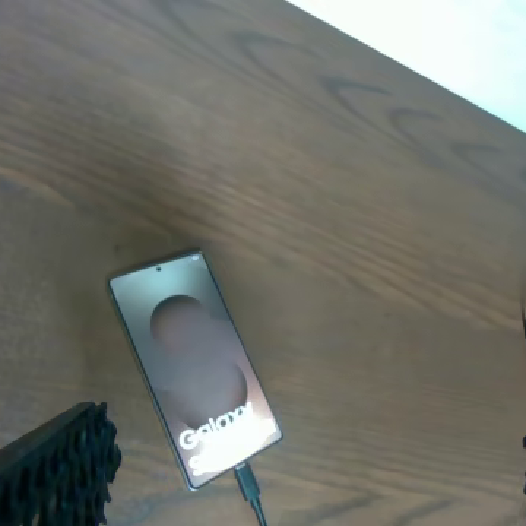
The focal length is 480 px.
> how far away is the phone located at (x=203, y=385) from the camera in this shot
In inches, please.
13.7 in.
